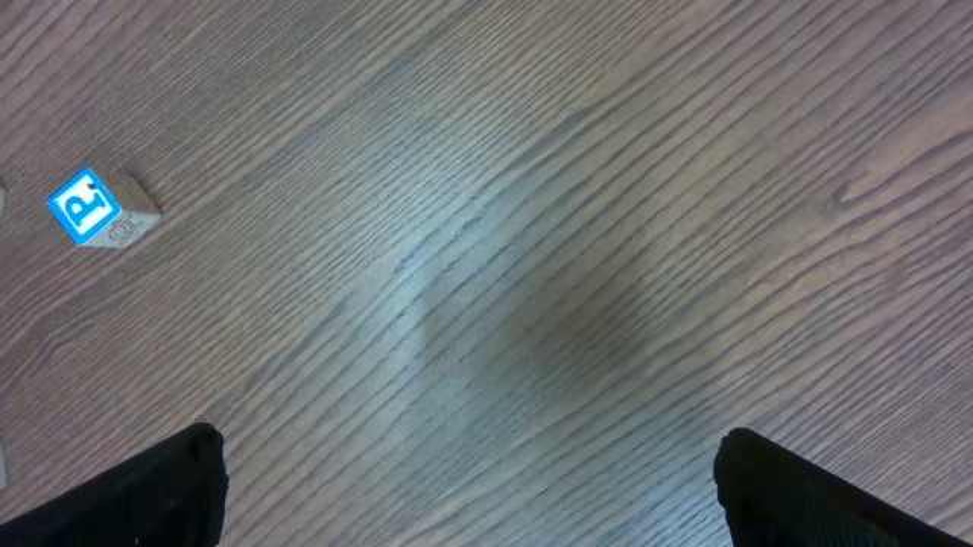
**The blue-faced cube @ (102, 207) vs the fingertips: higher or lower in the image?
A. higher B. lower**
A

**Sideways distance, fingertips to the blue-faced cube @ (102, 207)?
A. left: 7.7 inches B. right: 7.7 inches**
A

